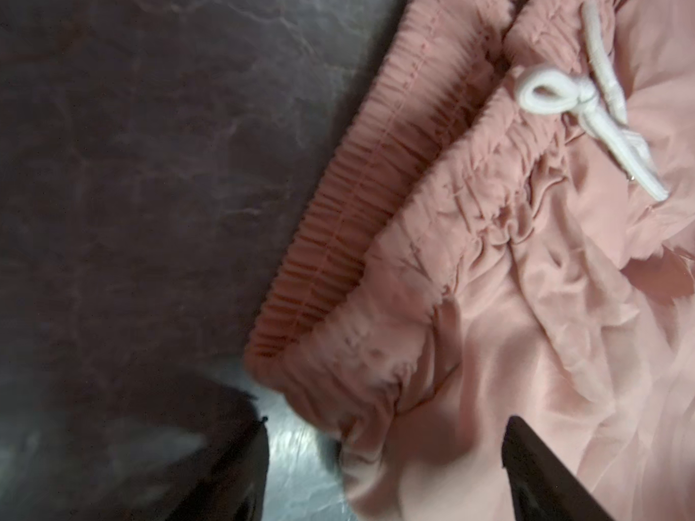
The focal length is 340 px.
Question: The distance from the gripper fingertips to the drawstring at (550,91) is what? Use centimeters. A rough figure will do.
Answer: 11 centimeters

